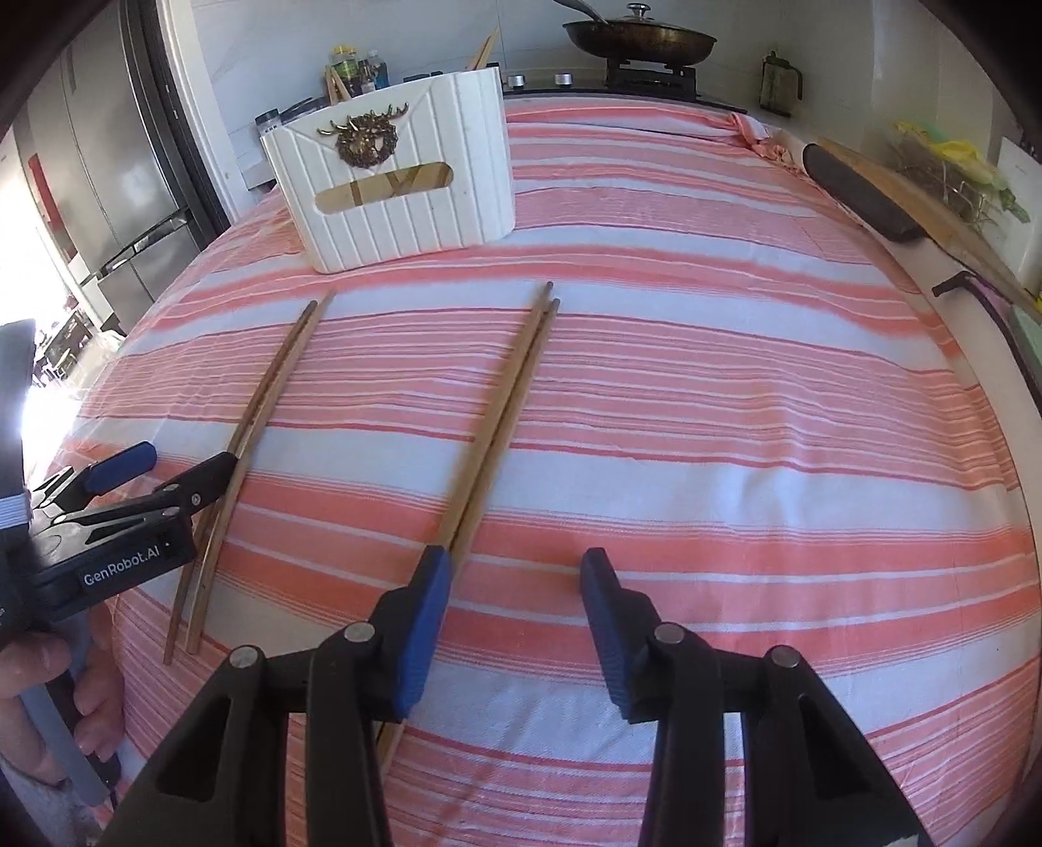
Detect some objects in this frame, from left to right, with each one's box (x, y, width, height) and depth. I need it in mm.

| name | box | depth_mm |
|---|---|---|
| striped tablecloth | [66, 97, 974, 750] | 142 |
| white plastic basket | [263, 67, 252, 206] | 206 |
| wooden chopstick | [376, 299, 184, 479] | 96 |
| wooden chopstick | [435, 282, 118, 269] | 144 |

